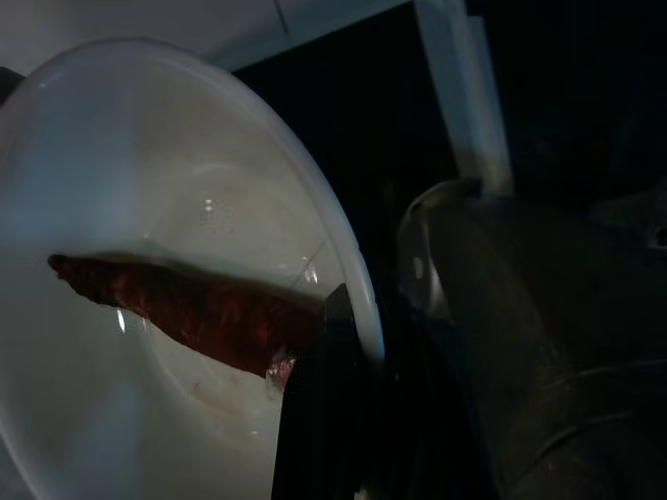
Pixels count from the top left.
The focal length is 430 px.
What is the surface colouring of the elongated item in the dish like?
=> Its surface is mottled, with uneven patches of reddish-brown and darker tones.
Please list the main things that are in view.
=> In view are a pale round dish, an elongated reddish-brown item inside it, a black gripper finger at the rim, and a large dark object on the right.
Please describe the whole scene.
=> The scene is dimly lit and shows a pale, round dish with an elongated reddish-brown item lying inside it. A black gripper finger is positioned at the edge of the dish. A large dark object occupies the right side, and the background is mostly in shadow with some pale surfaces.
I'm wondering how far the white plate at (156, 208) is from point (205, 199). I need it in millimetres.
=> 21 mm
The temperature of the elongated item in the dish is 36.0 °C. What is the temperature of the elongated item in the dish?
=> The temperature of the elongated item in the dish is 36.0 °C.
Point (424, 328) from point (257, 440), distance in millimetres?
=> 99 mm
